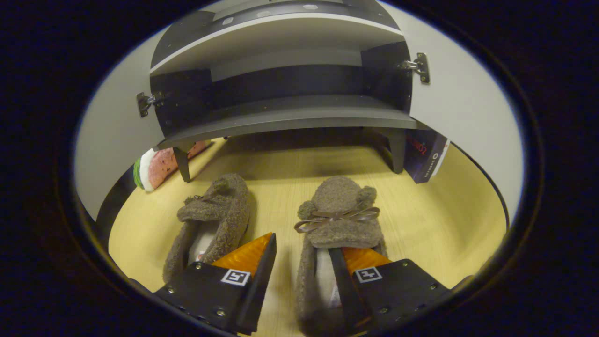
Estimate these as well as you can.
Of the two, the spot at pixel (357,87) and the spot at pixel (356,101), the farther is the spot at pixel (357,87).
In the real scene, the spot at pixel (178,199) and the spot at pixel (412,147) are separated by 0.48 meters, point to point.
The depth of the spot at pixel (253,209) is 0.21 meters.
